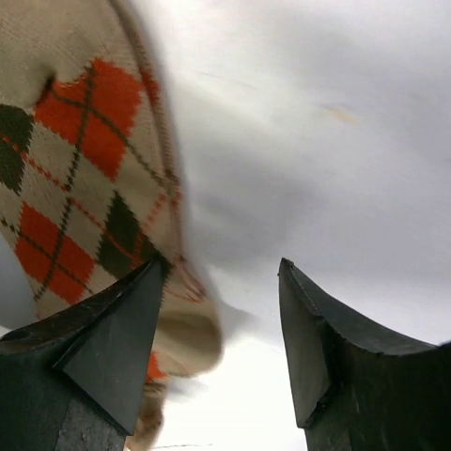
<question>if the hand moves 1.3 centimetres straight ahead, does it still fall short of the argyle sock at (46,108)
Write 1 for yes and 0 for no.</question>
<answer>1</answer>
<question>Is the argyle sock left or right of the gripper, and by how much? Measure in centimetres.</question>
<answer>Left 5.7 centimetres.</answer>
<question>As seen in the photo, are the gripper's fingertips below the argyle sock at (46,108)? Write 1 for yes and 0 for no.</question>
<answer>1.</answer>
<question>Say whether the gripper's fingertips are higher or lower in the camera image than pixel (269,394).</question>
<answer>Higher.</answer>
